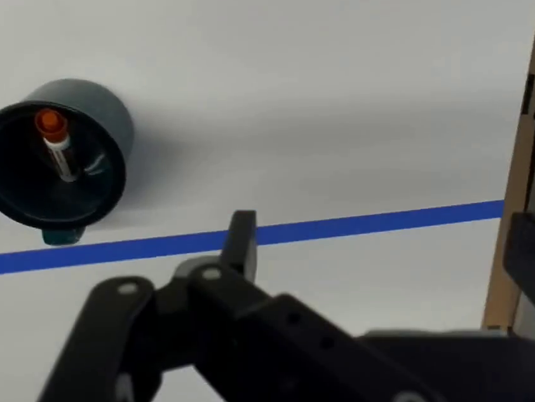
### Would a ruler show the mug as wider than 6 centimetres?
Yep.

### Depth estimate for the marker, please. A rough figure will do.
35 centimetres.

